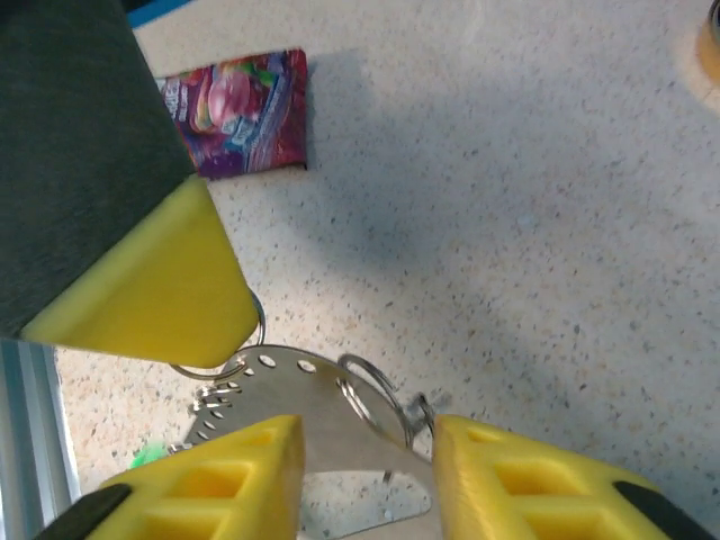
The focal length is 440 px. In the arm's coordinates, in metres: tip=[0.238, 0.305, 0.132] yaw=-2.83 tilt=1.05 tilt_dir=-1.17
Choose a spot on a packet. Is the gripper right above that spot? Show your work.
Packet: at (236, 109)
Spot straight below the gripper: (412, 503)
Gap right in the image ≈ -0.109 m
Gap up in the image ≈ 0.258 m
Image right, in the arm's axes = (cos(yaw), sin(yaw)) = (cos(-2.83), sin(-2.83)) = (-0.952, -0.307)
Image up, in the arm's axes = (-sin(yaw), cos(yaw)) = (0.307, -0.952)
Move = gap right × image right + gap up × image up = -0.109 × (-0.952, -0.307) + 0.258 × (0.307, -0.952) = (0.183, -0.212) m
Target = tip + move = (0.238, 0.305) + (0.183, -0.212) = (0.421, 0.093) m
Length of the move = √(0.183² + (-0.212)²) = 0.280 m
Lined up (within 0.02 m)? 0.280 ≥ 0.02, so no
